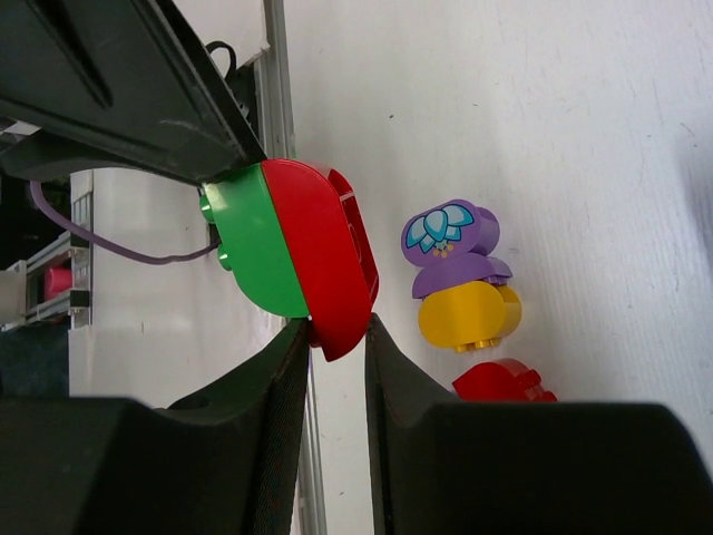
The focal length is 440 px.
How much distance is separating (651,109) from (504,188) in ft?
0.311

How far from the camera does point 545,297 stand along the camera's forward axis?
28.5 cm

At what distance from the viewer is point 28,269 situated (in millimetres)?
934

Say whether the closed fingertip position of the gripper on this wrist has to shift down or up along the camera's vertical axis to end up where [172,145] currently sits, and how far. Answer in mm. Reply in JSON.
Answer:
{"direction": "up", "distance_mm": 50}

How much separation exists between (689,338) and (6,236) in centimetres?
233.3

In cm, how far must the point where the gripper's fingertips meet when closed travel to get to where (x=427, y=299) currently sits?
16.5

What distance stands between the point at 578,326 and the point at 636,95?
0.470 feet

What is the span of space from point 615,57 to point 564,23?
0.044 m

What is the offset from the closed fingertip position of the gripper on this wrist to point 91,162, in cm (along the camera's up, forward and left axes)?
(6.4, 3.4, 10.6)

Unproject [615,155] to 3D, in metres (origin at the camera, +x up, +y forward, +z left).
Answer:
(0.072, 0.264, -0.158)

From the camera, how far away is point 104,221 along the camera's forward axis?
0.756 m

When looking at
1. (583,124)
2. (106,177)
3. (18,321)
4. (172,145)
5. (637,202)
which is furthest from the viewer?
(18,321)

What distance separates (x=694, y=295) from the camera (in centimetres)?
23.5

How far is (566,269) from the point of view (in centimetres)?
27.8

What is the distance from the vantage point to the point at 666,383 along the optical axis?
0.241 meters

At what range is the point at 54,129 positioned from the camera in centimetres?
11.3

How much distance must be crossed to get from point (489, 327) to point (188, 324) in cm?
40.6

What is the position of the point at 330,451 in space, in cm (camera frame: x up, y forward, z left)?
(-16.1, 39.3, 2.4)

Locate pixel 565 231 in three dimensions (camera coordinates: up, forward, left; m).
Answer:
(0.028, 0.280, -0.134)

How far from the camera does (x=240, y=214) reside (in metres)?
0.127

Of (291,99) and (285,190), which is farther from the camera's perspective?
(291,99)

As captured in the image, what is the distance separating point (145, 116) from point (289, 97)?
37.8cm

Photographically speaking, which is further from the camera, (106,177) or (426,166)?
(106,177)

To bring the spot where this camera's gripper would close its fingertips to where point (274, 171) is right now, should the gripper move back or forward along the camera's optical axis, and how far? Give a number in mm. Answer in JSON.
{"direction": "back", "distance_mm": 26}

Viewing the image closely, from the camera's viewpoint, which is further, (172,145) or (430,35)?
(430,35)

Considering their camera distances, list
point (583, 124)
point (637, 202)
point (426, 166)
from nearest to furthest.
point (637, 202) < point (583, 124) < point (426, 166)

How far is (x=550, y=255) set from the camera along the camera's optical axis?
0.284 m
